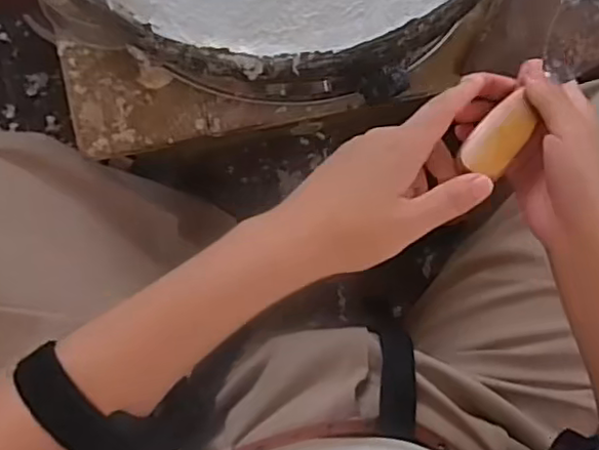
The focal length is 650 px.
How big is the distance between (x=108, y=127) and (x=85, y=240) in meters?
0.11

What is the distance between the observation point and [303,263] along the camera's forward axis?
33.7cm

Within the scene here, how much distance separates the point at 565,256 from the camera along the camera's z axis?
358 mm

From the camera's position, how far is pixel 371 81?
495 millimetres

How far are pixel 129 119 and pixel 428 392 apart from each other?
0.34 metres

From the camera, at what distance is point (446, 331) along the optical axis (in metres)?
0.54

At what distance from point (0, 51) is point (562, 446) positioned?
1.00 metres

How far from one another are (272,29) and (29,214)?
0.795 ft

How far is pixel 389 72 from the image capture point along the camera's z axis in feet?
1.61

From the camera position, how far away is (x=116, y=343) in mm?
328

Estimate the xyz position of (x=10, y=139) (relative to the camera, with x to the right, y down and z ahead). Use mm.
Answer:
(-242, -76, 593)

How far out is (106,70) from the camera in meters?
0.58

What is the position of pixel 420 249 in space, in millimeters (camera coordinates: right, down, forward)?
(194, 37, 1001)

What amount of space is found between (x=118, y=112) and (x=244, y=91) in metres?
0.12

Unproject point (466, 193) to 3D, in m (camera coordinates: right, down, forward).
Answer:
(0.089, -0.017, 0.330)

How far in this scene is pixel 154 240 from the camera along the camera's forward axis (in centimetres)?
64.2

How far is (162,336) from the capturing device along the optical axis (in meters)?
0.33
